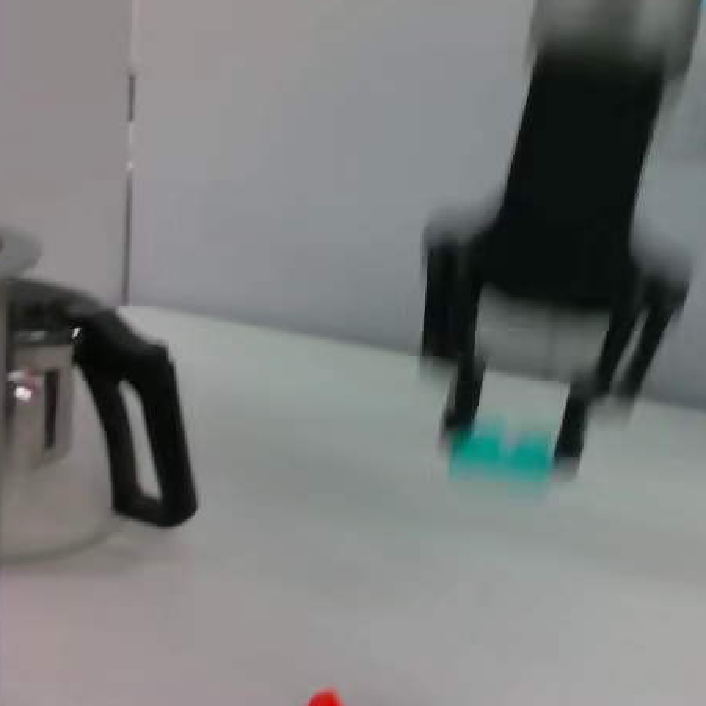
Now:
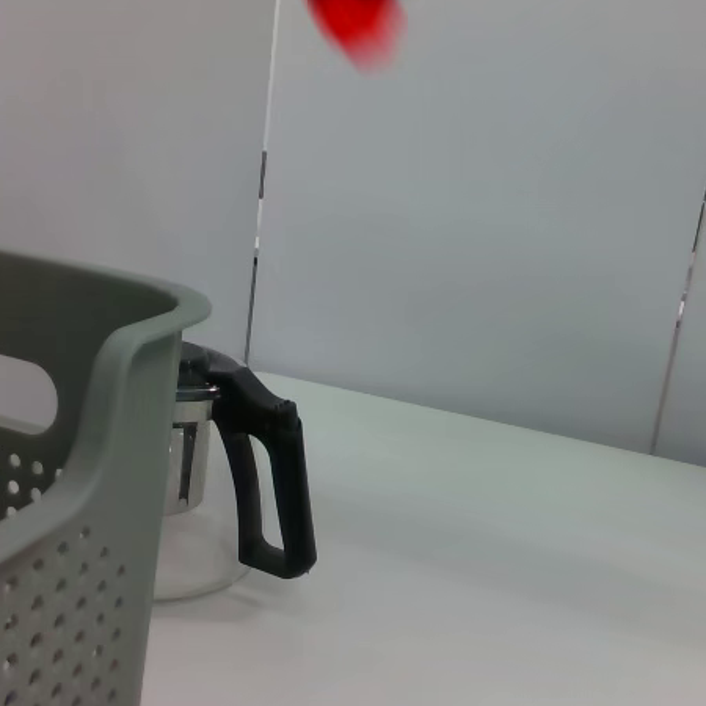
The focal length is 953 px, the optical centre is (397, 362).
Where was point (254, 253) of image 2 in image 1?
[127, 176]
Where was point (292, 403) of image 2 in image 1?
[161, 348]
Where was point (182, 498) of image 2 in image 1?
[48, 448]
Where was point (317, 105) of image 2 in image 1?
[187, 17]
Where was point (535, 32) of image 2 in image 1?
out of view
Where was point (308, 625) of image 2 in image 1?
[190, 573]
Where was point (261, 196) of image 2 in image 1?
[130, 119]
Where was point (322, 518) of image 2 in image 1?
[207, 459]
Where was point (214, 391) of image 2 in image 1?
[76, 334]
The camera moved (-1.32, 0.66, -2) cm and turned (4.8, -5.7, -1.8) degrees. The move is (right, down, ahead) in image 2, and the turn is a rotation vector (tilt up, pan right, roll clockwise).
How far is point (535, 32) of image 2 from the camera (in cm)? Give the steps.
Match in image 1: out of view, so can't triangulate
Estimated depth ≈ 79.1 cm
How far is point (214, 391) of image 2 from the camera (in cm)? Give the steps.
Match in image 1: (76, 334)
Lens distortion: small
Without the rotation = (76, 334) rotated by (-4.8, 5.7, 1.8) degrees = (178, 405)
Parallax in x = 178 − 214 = -36 px
Pixels from centre = 178 − 397 = -219 px
Depth = (focal length × move right − pixels from centre × move ahead) / parallax = (953 × (-1.32) − (-219) × (-2)) / (-36) = (-1257.96 − 438) / (-36) = -1695.96 / (-36) = 47.1 cm
